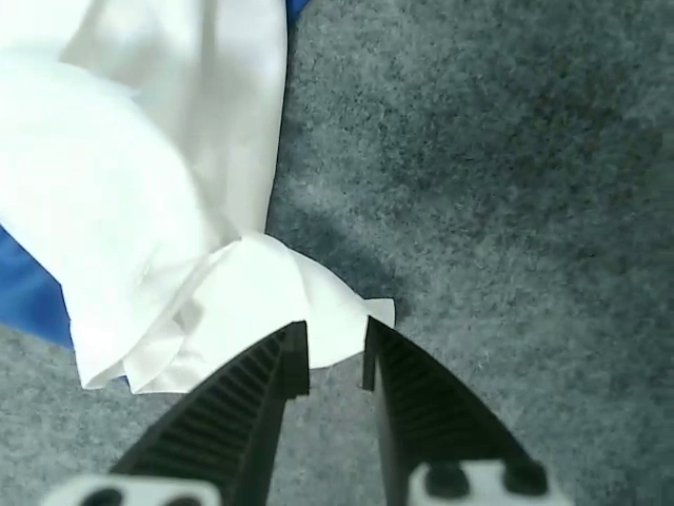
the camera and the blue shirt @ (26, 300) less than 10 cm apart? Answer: No.
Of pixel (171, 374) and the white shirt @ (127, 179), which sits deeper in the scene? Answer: Pixel (171, 374).
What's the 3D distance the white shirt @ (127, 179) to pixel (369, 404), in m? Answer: 0.139 m.
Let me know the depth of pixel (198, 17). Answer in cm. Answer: 14.2 cm.
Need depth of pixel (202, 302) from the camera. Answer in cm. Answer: 17.7 cm.
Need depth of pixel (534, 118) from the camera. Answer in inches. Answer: 6.8 in.
